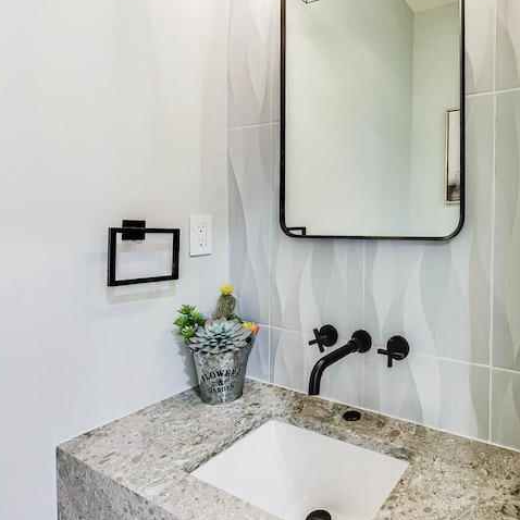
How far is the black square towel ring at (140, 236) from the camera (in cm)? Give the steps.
Edge pixels: (107, 253), (180, 253)
Actual span ≈ 18.5 cm
Span in pixels = 180 - 107 = 73 px
Focal length ≈ 420 px
Distance from the camera = focal length * actual span / span in pixels = 420 * 18.5 / 73 = 106.4 cm
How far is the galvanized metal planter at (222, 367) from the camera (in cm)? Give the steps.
Edge pixels: (253, 337), (203, 402)
Actual span ≈ 22.6 cm
Span in pixels = sqrt((253 - 203)^2 + (402 - 337)^2) = 82 px
Distance from the camera = focal length * actual span / span in pixels = 420 * 22.6 / 82 = 115.8 cm
